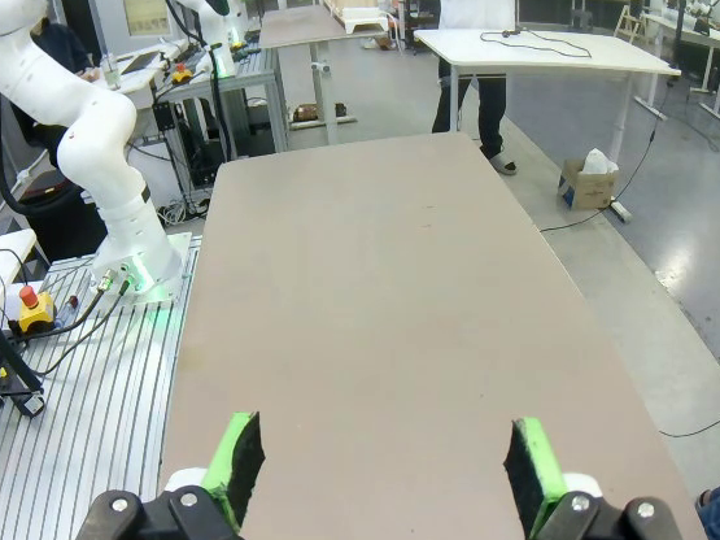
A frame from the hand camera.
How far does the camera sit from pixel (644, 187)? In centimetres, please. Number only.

257.0

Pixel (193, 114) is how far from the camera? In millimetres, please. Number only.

2537

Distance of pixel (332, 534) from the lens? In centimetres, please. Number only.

42.4

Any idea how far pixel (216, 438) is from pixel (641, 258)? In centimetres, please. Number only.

222.9

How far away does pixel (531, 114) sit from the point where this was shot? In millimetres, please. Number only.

3479

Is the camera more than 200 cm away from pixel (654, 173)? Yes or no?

yes

